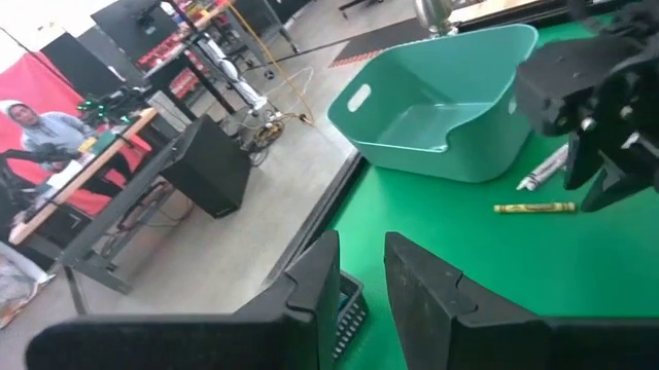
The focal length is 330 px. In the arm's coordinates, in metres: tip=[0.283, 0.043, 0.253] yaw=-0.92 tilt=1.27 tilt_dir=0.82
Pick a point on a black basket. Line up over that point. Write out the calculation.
Black basket: pixel (353, 308)
Spot straight below the gripper: below the image
Gap right in the image ~ -0.110 m
Gap up in the image ~ 0.125 m
Image right, in the arm's axes = (cos(yaw), sin(yaw)) = (cos(-0.92), sin(-0.92)) = (0.606, -0.796)
Image up, in the arm's axes = (-sin(yaw), cos(yaw)) = (0.796, 0.606)
Move = gap right * image right + gap up * image up = -0.110 * (0.606, -0.796) + 0.125 * (0.796, 0.606) = (0.033, 0.163) m
New position = tip + move = (0.283, 0.043) + (0.033, 0.163) = (0.316, 0.206) m
Distance to move = sqrt(0.033**2 + 0.163**2) = 0.166 m
Already lined up (within 0.02 m)? 0.166 >= 0.02, so no
